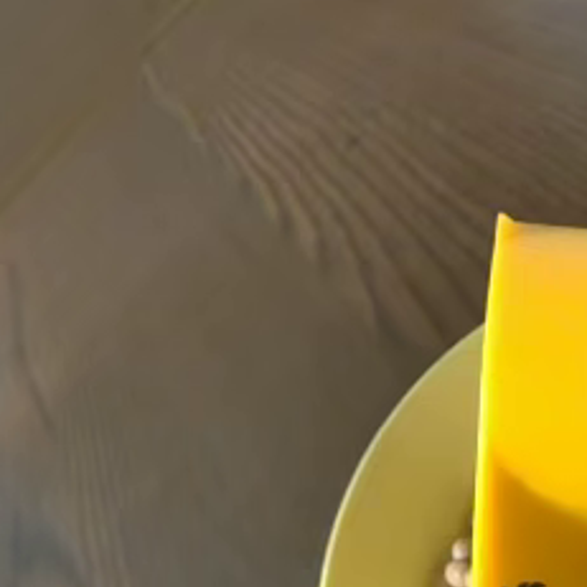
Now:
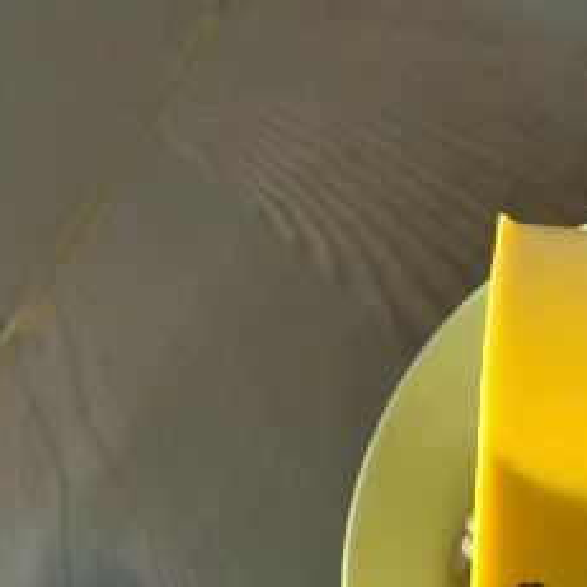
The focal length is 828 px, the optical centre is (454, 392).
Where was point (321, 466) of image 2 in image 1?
[278, 454]
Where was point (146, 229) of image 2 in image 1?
[115, 176]
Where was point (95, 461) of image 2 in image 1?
[26, 408]
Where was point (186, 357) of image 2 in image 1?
[143, 316]
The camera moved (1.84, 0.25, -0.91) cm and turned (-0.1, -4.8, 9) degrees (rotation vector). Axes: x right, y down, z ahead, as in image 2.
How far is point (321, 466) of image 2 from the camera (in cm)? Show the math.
Same point in image 1: (278, 454)
Lens distortion: small
With the camera's turn undone = (278, 454) rotated by (0.1, 4.8, -9) degrees = (361, 473)
Parallax in x = 361 − 321 = 40 px
Pixels from centre = 361 − 454 = -93 px
Depth = (focal length × move right − pixels from centre × move ahead) ÷ parallax = (828 × 1.84 − (-93) × (-0.91)) ÷ 40 = (1523.52 − 84.63) ÷ 40 = 1438.89 ÷ 40 = 36.0 cm
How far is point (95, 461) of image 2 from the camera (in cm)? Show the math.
Same point in image 1: (26, 408)
Lens distortion: small
With the camera's turn undone = (26, 408) rotated by (0.1, 4.8, -9) degrees = (117, 465)
Parallax in x = 117 − 95 = 22 px
Pixels from centre = 117 − 454 = -337 px
Depth = (focal length × move right − pixels from centre × move ahead) ÷ parallax = (828 × 1.84 − (-337) × (-0.91)) ÷ 22 = (1523.52 − 306.67) ÷ 22 = 1216.85 ÷ 22 = 55.3 cm
